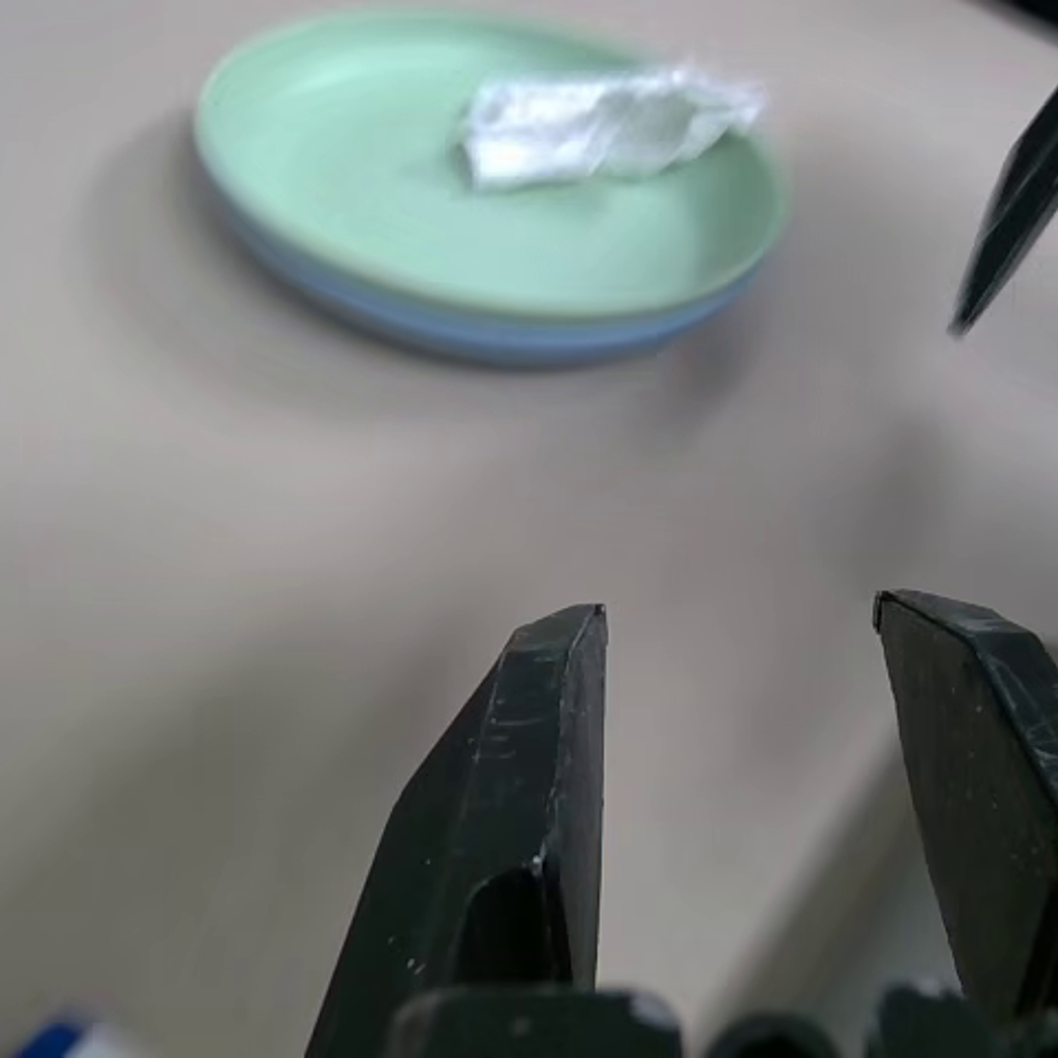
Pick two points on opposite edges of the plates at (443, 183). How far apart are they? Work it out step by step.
Real size ≈ 18.5 cm
Endpoints: (194, 139), (773, 242)
Apparent size = √((773 - 194)² + (242 - 139)²) = 588 px
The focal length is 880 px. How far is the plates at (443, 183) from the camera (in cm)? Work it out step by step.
Distance from the camera = focal length · real size / apparent size = 880 · 18.5 / 588 = 27.7 cm
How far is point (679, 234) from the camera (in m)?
0.322
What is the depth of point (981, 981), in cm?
7.4
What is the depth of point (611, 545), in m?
0.248
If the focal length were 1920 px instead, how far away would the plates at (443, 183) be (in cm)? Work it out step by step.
Distance from the camera = focal length · real size / apparent size = 1920 · 18.5 / 588 = 60.4 cm
